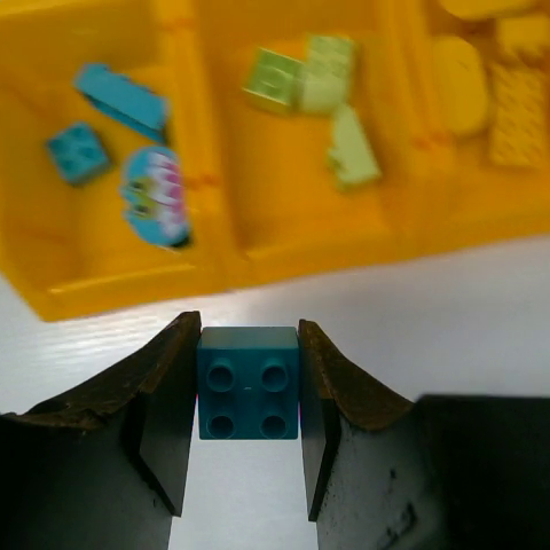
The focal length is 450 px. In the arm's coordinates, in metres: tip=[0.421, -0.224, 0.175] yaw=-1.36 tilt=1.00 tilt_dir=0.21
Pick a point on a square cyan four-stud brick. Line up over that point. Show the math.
Square cyan four-stud brick: pixel (248, 363)
Where the gripper would land: (248, 329)
Offset right in the picture ≈ 0.001 m
Offset up in the picture ≈ -0.010 m
Picture right, in the arm's axes = (cos(yaw), sin(yaw)) = (cos(-1.36), sin(-1.36)) = (0.209, -0.978)
Picture up, in the arm's axes = (-sin(yaw), cos(yaw)) = (0.978, 0.209)
Move = offset right × picture right + offset up × picture up = 0.001 × (0.209, -0.978) + (-0.010) × (0.978, 0.209) = (-0.010, -0.003) m
Target = tip + move = (0.421, -0.224) + (-0.010, -0.003) = (0.411, -0.227) m
Distance to move = √((-0.010)² + (-0.003)²) = 0.010 m
Lined up already (within 0.02 m)? 0.010 < 0.02, so yes
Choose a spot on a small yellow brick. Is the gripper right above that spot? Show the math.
Small yellow brick: pixel (517, 138)
Where the gripper would land: (248, 329)
Offset right in the picture ≈ 0.164 m
Offset up in the picture ≈ 0.123 m
Picture right, in the arm's axes = (cos(yaw), sin(yaw)) = (cos(-1.36), sin(-1.36)) = (0.209, -0.978)
Picture up, in the arm's axes = (-sin(yaw), cos(yaw)) = (0.978, 0.209)
Move = offset right × picture right + offset up × picture up = 0.164 × (0.209, -0.978) + 0.123 × (0.978, 0.209) = (0.155, -0.135) m
Target = tip + move = (0.421, -0.224) + (0.155, -0.135) = (0.576, -0.359) m
Distance to move = √(0.155² + (-0.135)²) = 0.206 m
Lined up (within 0.02 m)? 0.206 ≥ 0.02, so no
